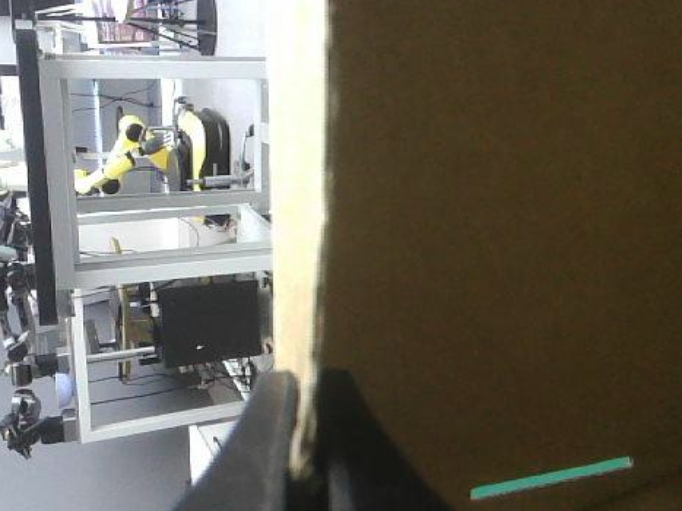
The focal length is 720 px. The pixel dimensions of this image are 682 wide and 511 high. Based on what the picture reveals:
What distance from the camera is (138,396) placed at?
1411 millimetres

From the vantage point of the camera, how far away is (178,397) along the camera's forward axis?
1453mm

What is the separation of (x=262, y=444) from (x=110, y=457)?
1.680 meters

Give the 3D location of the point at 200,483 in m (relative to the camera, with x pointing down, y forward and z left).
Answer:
(0.026, 0.083, 0.016)

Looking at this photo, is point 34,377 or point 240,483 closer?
point 240,483

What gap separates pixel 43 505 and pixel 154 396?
0.332 m

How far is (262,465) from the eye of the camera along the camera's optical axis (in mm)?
87

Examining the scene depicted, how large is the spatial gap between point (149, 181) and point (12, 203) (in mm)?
639

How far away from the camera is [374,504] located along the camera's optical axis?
7.9 cm

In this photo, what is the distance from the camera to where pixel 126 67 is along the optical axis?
1.213 meters

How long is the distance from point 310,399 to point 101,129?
2.333 metres

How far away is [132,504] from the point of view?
1524 mm

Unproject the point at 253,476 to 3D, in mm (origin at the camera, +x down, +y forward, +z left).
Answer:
(26, 84, 10)

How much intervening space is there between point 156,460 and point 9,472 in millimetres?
311

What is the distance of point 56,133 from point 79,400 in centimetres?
44.6

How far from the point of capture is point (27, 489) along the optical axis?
1.503m

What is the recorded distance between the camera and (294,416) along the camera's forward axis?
10.1cm

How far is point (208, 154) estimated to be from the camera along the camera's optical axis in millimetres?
2059

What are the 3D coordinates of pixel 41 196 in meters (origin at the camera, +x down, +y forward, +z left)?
(-0.093, 1.106, 0.468)
